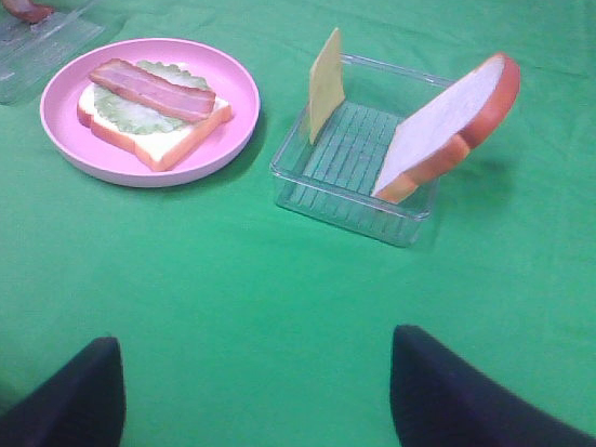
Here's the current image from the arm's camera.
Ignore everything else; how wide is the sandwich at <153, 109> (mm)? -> 130 mm
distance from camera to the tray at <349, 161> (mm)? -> 516 mm
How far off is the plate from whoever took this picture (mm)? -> 497 mm
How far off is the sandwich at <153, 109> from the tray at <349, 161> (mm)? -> 192 mm
